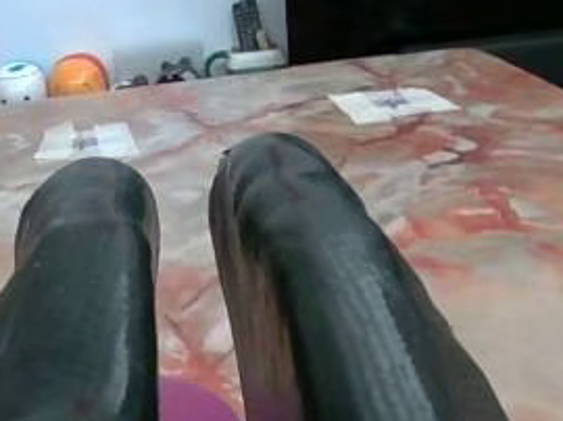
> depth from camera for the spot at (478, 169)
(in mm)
roughly 672 mm
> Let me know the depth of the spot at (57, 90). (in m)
roughly 1.446 m
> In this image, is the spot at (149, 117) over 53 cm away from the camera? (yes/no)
yes
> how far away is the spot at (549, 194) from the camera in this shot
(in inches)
roughly 24.2 in
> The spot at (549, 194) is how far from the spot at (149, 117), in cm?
roughly 42.9 cm
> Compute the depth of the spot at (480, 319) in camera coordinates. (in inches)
roughly 18.0 in
